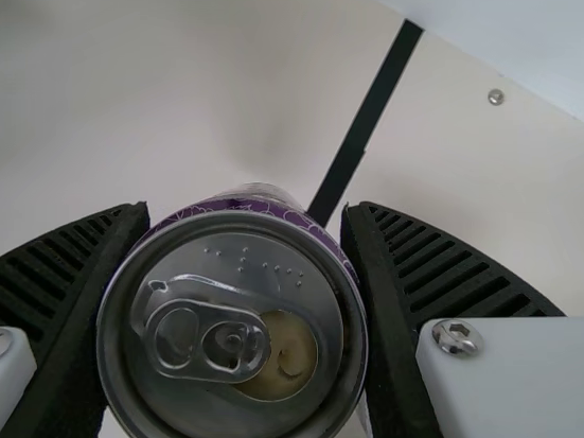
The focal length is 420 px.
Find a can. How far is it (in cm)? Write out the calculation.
Position in the image: (231, 326)
Edge pixels: (99, 312), (364, 312)
Size in the image = 364 − 99 = 265 px
Real size ≈ 5.3 cm
Depth = focal length × real size / size in the image = 420 × 5.3 / 265 = 8.4 cm
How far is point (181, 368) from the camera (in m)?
0.079
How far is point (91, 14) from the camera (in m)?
0.318
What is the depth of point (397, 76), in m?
0.337
